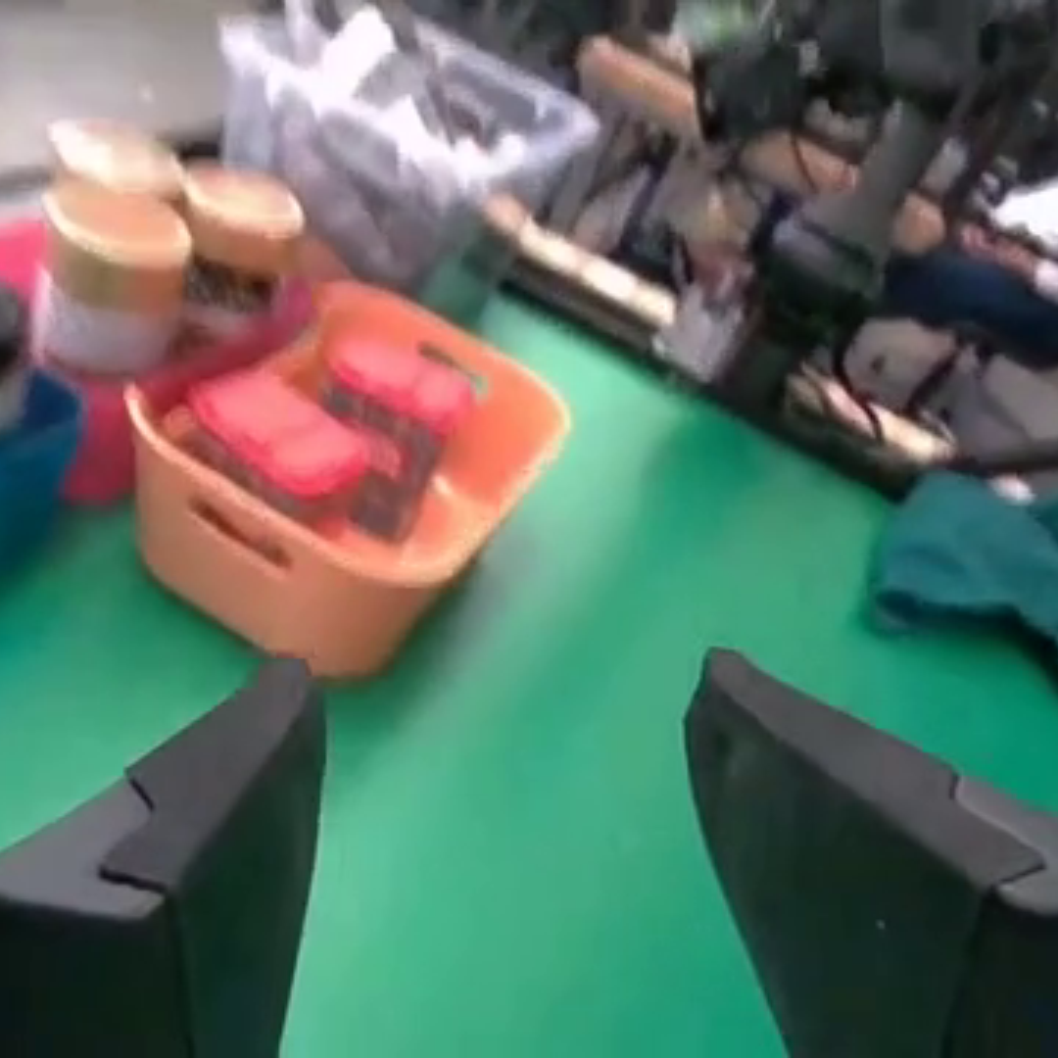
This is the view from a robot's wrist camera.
How much distance separates the camera from the tan-topped jar at pixel <116, 268> in mm? Answer in JSON.
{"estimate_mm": 386}
What gripper opening do I need for the tan-topped jar at pixel <116, 268> in mm? Answer in JSON.
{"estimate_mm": 57}
